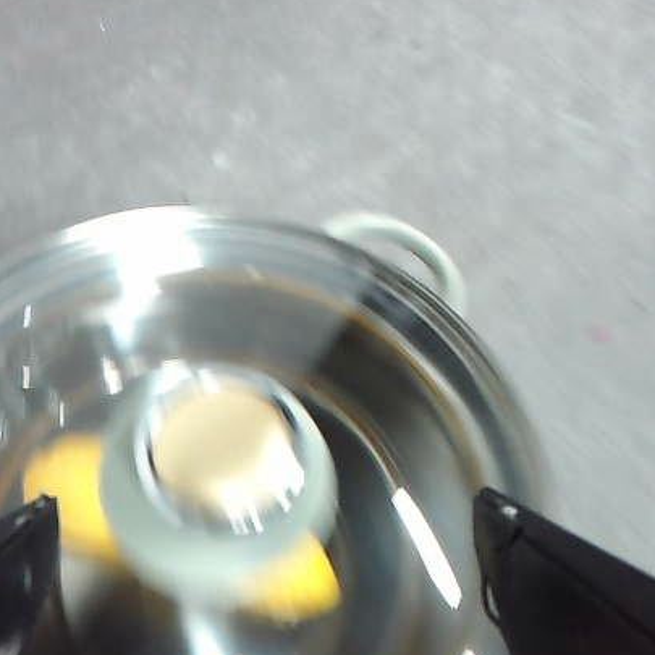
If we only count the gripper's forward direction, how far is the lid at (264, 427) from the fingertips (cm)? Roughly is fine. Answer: 7
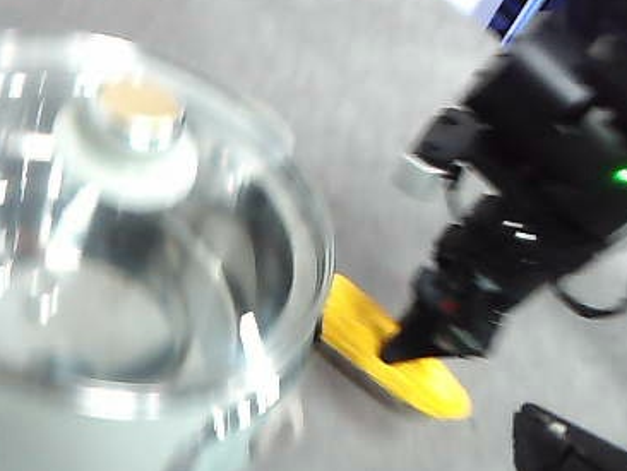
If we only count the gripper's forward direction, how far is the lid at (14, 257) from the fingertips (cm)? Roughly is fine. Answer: 35
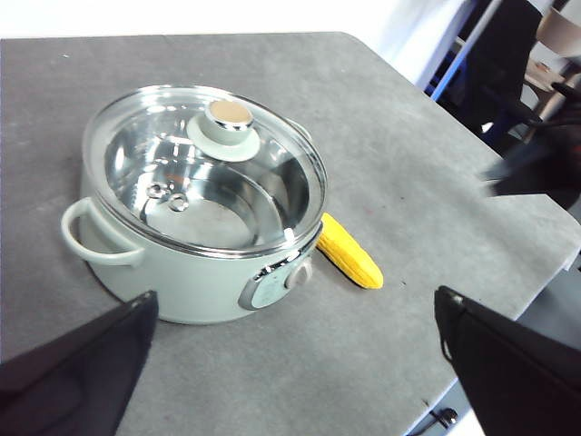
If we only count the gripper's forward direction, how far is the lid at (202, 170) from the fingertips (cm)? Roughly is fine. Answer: 39
